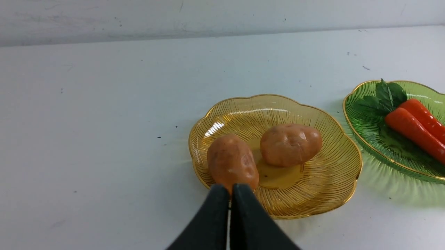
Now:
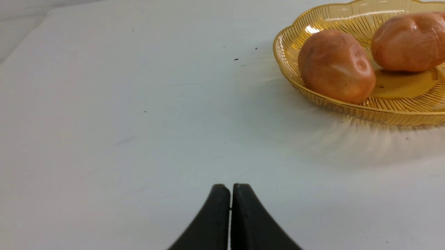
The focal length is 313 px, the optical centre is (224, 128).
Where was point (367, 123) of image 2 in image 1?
hidden
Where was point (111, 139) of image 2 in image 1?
[45, 222]
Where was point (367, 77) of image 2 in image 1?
[252, 180]
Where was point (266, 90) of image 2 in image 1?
[182, 172]
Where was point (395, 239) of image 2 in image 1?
out of view
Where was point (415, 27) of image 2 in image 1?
[286, 140]
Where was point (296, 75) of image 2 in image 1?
[204, 167]
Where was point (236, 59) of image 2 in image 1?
[159, 137]
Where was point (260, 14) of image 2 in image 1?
[182, 86]
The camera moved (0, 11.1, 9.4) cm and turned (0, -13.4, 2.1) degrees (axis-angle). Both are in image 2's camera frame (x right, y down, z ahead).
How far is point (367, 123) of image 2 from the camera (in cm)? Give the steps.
Match in image 1: hidden, so can't triangulate
Depth ≈ 30.4 cm
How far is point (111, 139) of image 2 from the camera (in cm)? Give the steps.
Match in image 1: (45, 222)
Lens distortion: small
Without the rotation = (45, 222) rotated by (0, 13.4, -2.1) degrees = (135, 218)
Disparity in y = 218 - 139 = 79 px
Pixels from centre = 218 - 128 = 90 px
Depth = (focal length × move down - pixels from centre × move ahead) / disparity = (313 × 11.1 - 90 × 9.4) / 79 = (3474.3 - 846) / 79 = 2628.3 / 79 = 33.3 cm
